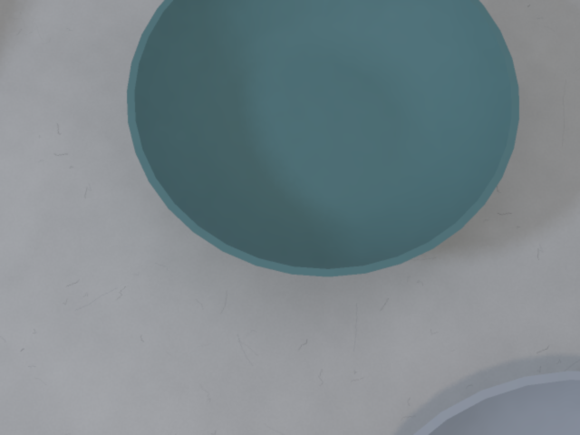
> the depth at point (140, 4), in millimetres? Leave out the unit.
411
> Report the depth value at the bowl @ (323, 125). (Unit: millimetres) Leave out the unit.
384
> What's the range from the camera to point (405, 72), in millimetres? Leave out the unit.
391
